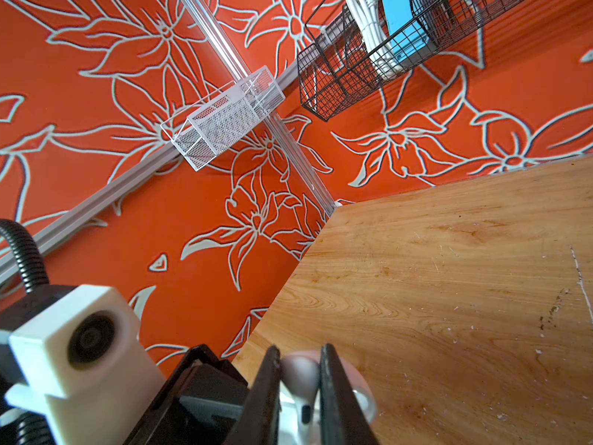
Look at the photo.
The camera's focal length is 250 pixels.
Distance from pixel (515, 106) to pixel (363, 110) (cm)?
29.0
Pixel (41, 363) is how far from the camera (cm)?
9.5
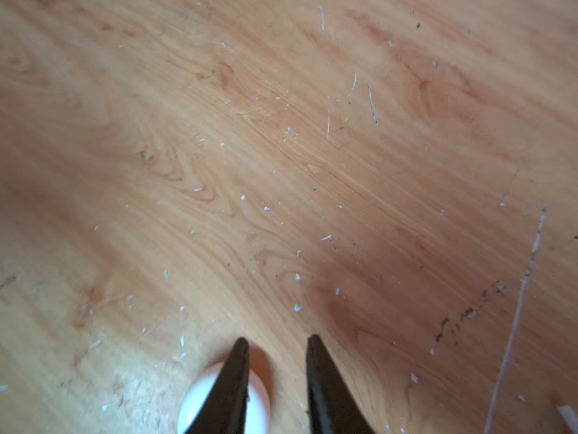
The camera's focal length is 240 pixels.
Distance from pixel (450, 152) to pixel (272, 69) (cm)?
15.1
Pixel (272, 69) is how far from the camera (cm)?
19.6
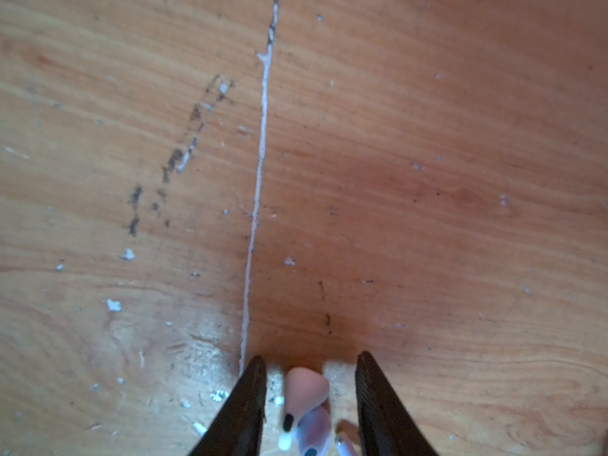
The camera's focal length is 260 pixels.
Distance from pixel (254, 266) to pixel (337, 363) (cm)?
4.9
Pixel (337, 363) is how far from the camera (cm)?
10.2
